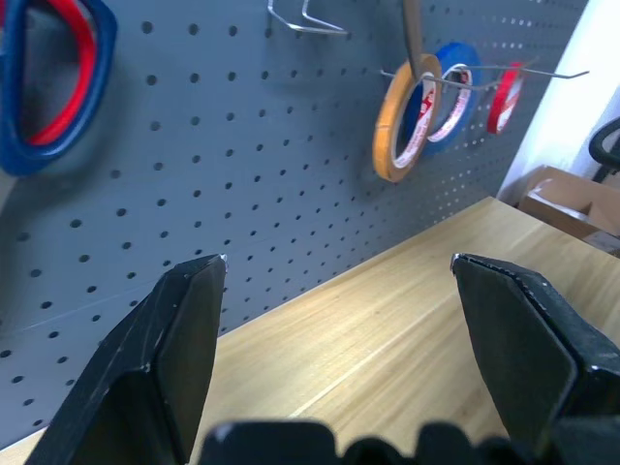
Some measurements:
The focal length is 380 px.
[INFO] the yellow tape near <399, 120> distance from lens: 29.7 cm
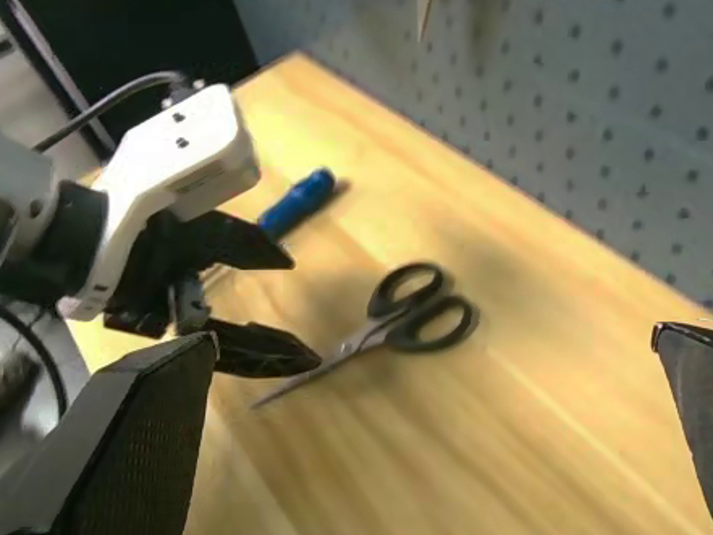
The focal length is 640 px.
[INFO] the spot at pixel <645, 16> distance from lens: 25.2 cm
